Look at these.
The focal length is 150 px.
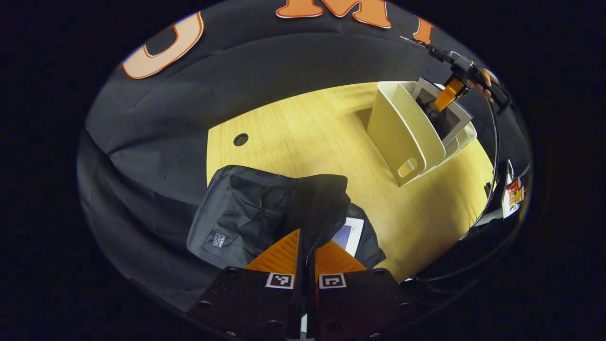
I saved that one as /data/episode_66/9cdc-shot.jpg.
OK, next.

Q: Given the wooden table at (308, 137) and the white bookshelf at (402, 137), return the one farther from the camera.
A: wooden table
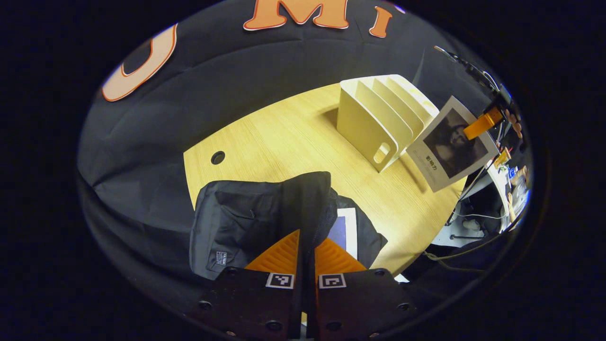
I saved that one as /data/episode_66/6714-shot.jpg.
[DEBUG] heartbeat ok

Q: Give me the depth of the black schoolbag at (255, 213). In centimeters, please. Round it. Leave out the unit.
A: 32
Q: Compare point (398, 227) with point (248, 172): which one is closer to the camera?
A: point (398, 227)
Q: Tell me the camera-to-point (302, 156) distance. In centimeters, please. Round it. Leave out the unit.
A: 44
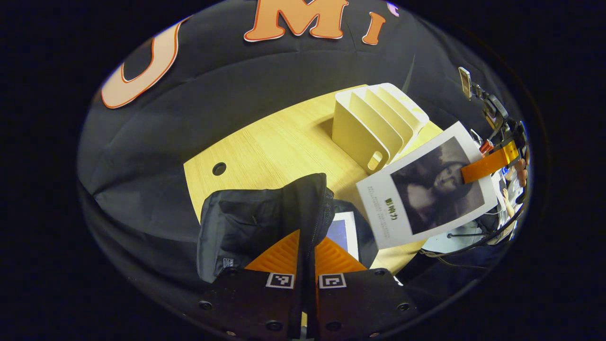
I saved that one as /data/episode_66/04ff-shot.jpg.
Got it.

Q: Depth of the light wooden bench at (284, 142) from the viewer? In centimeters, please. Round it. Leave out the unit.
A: 52
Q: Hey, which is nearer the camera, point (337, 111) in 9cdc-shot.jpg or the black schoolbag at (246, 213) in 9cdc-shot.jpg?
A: black schoolbag at (246, 213) in 9cdc-shot.jpg
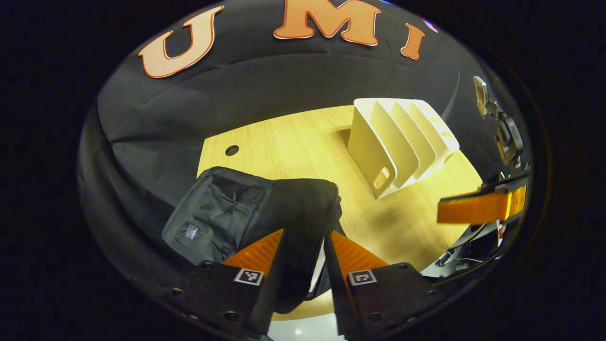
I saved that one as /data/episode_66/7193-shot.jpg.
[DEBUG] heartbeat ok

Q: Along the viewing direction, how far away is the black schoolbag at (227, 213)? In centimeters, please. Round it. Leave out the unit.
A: 31
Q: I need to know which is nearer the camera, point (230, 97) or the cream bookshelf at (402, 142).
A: cream bookshelf at (402, 142)
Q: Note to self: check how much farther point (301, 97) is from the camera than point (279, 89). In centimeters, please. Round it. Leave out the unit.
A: 7
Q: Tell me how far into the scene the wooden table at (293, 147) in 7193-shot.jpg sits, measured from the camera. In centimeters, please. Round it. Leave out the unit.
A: 50
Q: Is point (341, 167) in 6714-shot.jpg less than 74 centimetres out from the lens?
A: yes
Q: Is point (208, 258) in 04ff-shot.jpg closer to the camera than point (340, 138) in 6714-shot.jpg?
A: yes
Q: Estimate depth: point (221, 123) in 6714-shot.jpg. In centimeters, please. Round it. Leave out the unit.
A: 50
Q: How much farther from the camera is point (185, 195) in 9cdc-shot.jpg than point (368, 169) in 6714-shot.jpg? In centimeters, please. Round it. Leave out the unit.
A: 22
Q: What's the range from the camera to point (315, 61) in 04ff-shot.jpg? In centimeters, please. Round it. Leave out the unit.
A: 42
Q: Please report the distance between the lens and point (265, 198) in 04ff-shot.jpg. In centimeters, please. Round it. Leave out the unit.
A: 37
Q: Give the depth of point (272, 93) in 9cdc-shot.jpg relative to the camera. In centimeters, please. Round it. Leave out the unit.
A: 46
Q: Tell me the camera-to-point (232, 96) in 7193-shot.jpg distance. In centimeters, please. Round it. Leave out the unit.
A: 43
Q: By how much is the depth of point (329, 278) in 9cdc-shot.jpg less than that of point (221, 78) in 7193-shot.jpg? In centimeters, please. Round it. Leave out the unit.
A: 27
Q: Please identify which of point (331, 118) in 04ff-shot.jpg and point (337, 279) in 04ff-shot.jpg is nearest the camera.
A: point (337, 279) in 04ff-shot.jpg
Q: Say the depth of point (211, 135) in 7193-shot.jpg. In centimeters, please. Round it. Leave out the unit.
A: 57
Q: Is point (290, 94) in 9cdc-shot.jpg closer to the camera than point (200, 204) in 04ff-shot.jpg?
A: no
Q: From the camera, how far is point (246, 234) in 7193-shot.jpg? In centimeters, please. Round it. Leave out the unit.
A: 28
